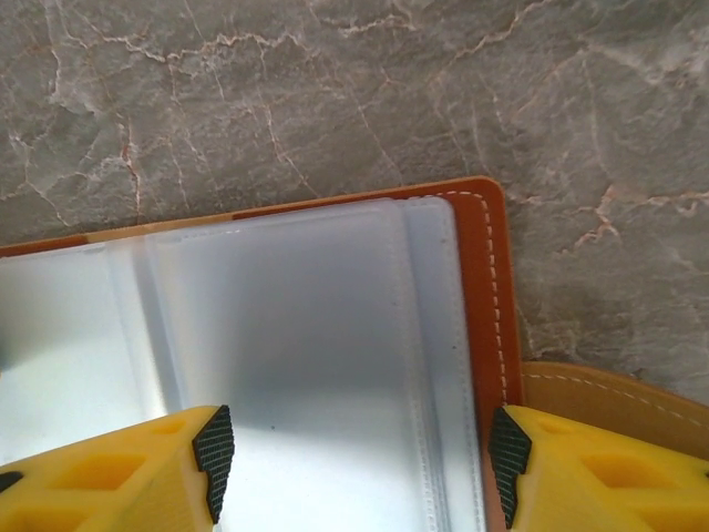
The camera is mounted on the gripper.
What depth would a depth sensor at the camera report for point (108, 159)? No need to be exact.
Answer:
108 mm
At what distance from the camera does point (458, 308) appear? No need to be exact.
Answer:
93 mm
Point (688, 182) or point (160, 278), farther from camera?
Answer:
Point (160, 278)
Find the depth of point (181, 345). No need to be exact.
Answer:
107 mm
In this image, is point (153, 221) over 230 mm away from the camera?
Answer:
No
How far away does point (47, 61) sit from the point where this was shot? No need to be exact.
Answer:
107 mm
